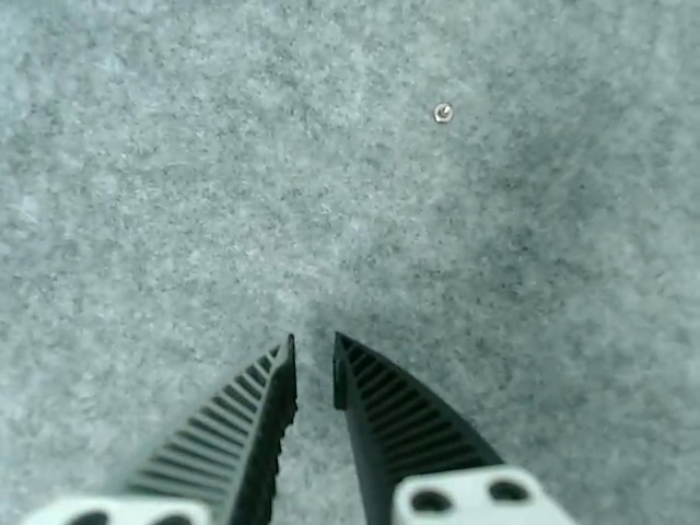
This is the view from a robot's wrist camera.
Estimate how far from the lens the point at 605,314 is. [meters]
0.153 meters

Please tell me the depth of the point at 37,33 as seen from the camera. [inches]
5.5 inches

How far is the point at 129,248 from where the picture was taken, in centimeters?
14.2 centimeters

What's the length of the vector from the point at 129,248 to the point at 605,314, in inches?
5.7 inches

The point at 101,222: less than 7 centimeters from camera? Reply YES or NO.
NO

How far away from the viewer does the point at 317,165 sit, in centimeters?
14.6 centimeters

